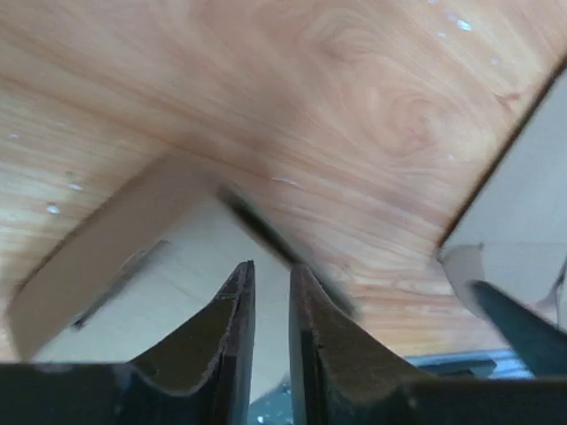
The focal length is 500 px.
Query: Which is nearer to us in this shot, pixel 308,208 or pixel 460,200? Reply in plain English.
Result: Between pixel 308,208 and pixel 460,200, the one more in the foreground is pixel 308,208.
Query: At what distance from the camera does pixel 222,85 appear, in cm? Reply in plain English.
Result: Pixel 222,85 sits 16.6 cm from the camera.
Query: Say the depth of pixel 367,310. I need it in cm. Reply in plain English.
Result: Pixel 367,310 appears at a camera distance of 33.0 cm.
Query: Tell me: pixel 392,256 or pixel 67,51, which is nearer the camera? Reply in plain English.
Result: Looking at pixel 392,256 and pixel 67,51, what sits nearer the lens is pixel 67,51.
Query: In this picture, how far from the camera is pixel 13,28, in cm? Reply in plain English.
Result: Pixel 13,28 is at a depth of 12.2 cm.
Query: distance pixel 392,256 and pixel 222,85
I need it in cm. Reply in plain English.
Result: The distance of pixel 392,256 from pixel 222,85 is about 17.8 cm.
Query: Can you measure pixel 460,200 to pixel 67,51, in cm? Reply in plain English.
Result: Straight-line distance, pixel 460,200 to pixel 67,51: 24.8 cm.
